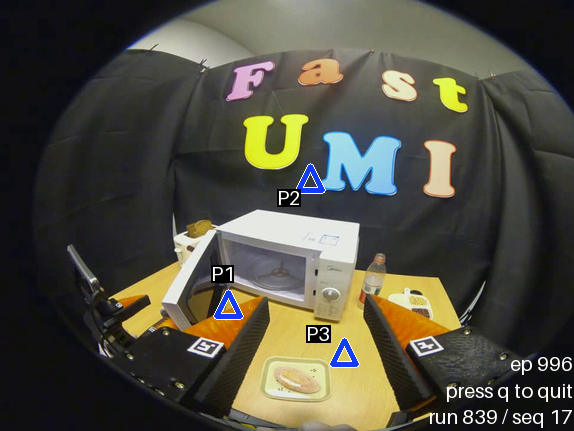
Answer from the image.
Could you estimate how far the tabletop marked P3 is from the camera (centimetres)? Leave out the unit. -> 33.6
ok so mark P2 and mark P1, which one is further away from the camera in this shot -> mark P2
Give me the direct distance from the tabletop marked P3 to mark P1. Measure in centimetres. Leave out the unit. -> 36.5
